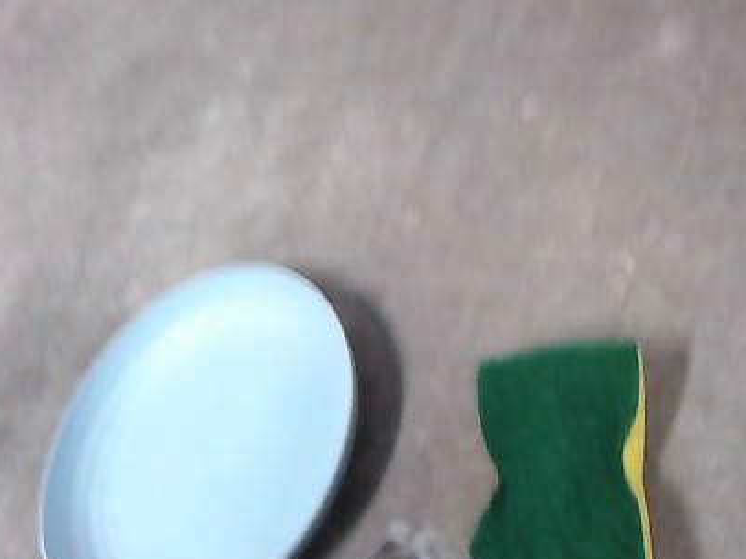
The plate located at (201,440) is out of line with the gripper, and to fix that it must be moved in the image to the right.
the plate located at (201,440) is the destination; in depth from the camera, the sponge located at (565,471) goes farther
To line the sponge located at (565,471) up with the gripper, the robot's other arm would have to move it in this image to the left.
